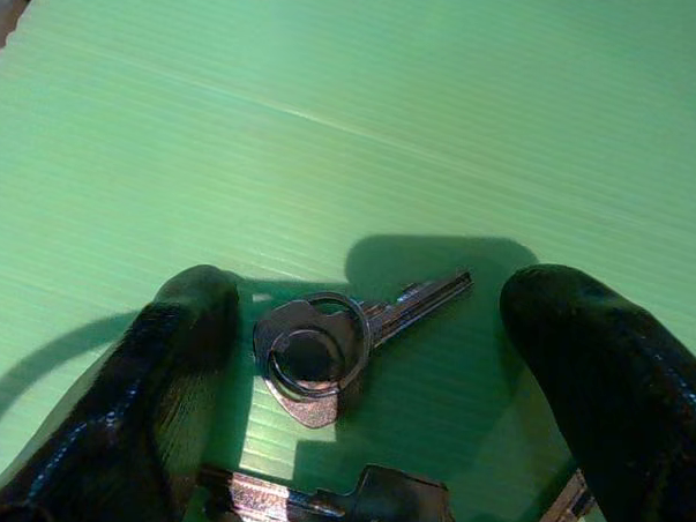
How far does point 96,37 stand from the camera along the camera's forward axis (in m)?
0.123

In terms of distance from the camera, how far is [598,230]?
0.118 meters

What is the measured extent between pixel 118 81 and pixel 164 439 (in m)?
0.097

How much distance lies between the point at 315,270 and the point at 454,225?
36 millimetres

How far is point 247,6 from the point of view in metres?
0.131

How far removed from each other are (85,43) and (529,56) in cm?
12.2

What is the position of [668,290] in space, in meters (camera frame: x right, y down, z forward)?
(0.080, 0.007, 0.115)

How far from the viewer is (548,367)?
0.077m

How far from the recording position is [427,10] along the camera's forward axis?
0.442 feet

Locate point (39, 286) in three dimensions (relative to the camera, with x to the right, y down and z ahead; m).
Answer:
(-0.070, 0.006, 0.105)

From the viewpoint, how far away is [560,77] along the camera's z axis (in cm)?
13.0

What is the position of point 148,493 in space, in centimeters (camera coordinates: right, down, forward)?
(-2.7, 3.2, 6.4)

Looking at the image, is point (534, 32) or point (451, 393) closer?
point (451, 393)

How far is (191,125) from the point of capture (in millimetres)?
120

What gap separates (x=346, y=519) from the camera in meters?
0.090

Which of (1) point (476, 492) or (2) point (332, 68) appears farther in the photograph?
(2) point (332, 68)

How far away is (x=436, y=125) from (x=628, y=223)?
55mm

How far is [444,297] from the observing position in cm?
10.6

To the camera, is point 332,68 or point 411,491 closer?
point 411,491

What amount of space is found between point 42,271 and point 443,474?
101mm
